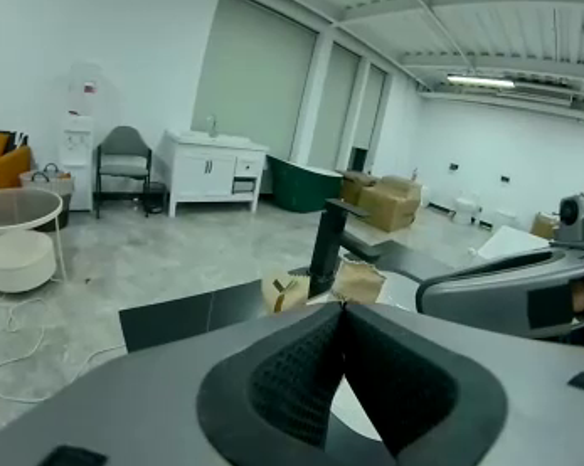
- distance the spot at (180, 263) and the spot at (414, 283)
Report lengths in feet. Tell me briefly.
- They're about 6.0 feet apart.
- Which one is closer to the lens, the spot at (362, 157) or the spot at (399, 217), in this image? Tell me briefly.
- The spot at (399, 217).
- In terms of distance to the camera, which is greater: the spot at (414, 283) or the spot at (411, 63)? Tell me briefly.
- The farther one is the spot at (411, 63).
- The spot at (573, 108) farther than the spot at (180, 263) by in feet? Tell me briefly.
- Looks like 1.9 feet.
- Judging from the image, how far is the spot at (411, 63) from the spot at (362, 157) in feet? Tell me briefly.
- Approximately 7.2 feet.
